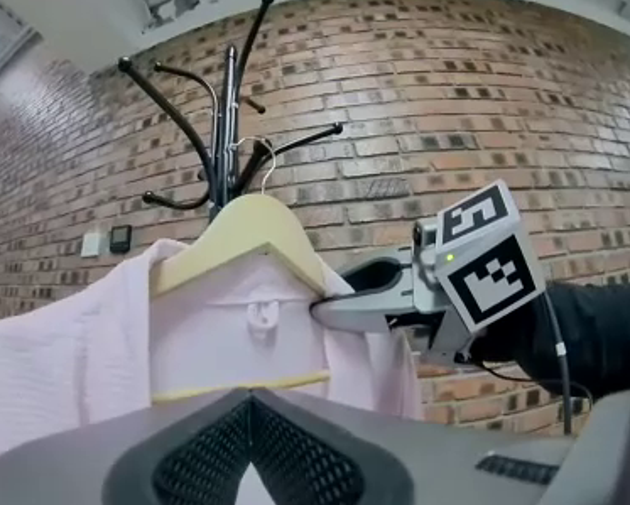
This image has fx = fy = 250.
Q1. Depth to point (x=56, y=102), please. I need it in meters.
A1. 1.062 meters.

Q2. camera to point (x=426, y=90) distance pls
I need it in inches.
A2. 29.4 inches.

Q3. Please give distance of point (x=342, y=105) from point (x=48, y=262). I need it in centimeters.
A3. 134.3 centimeters.

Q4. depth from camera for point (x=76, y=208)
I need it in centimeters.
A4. 76.8 centimeters.

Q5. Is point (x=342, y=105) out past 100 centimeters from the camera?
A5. No.

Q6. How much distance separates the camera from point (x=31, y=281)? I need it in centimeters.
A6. 72.9 centimeters.

